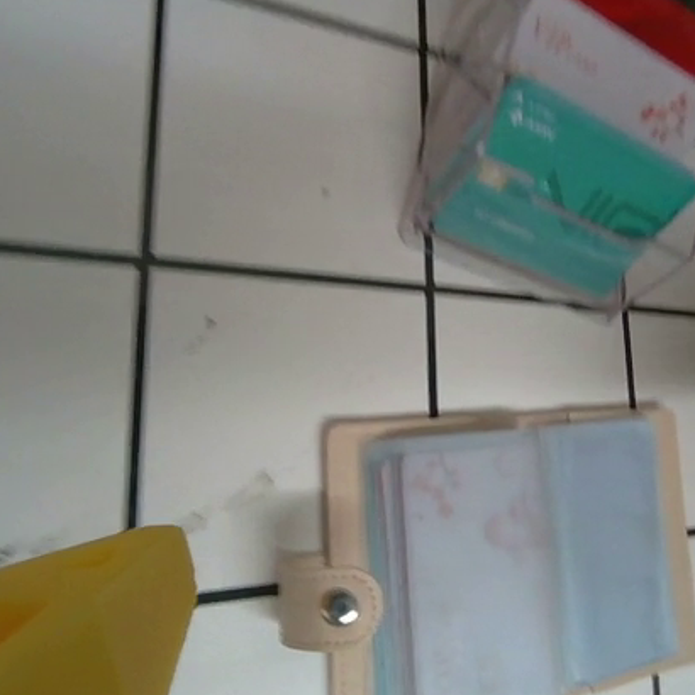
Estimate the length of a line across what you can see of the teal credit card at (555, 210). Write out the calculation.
Physical size ≈ 6.1 cm
Edge pixels: (523, 268), (605, 124)
Size in pixels = √((605 − 523)² + (268 − 124)²) = 166 px
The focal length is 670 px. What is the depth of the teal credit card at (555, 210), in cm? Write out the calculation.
Depth = focal length × physical size ÷ size in pixels = 670 × 6.1 ÷ 166 = 24.6 cm
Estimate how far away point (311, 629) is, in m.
0.183
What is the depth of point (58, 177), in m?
0.196
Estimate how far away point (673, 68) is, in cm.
25.1
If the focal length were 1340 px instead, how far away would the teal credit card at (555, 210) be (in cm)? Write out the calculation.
Depth = focal length × physical size ÷ size in pixels = 1340 × 6.1 ÷ 166 = 49.2 cm
